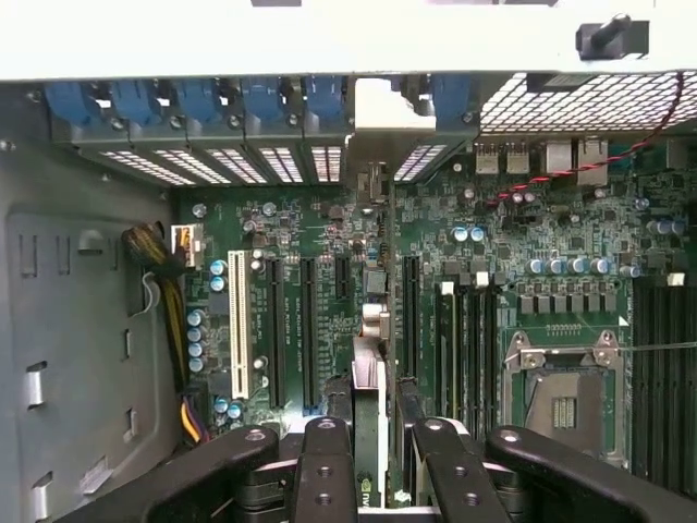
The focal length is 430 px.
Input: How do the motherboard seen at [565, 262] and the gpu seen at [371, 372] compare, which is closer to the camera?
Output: gpu
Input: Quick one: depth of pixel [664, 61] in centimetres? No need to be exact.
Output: 11
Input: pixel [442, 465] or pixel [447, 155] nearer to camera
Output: pixel [442, 465]
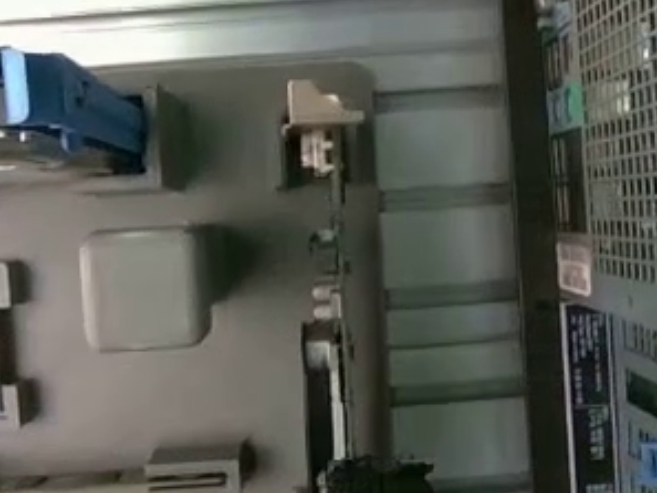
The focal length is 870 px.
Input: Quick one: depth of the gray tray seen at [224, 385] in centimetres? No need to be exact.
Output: 35
